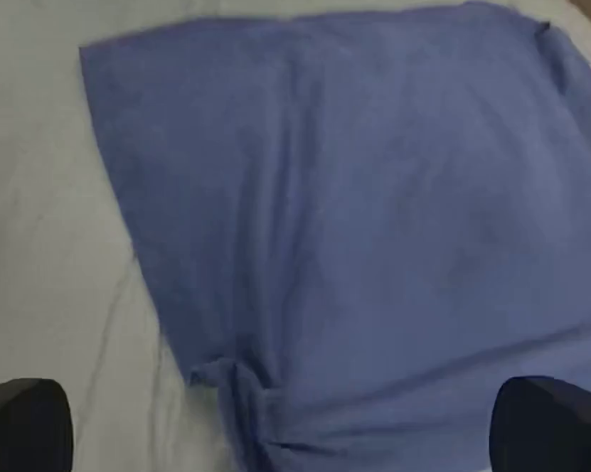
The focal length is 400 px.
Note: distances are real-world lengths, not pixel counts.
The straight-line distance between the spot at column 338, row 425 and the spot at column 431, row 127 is 255mm.
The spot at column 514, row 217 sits 312mm from the camera.
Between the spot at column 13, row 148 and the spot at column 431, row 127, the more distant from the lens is the spot at column 431, row 127.
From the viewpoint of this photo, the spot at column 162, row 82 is 301mm away.
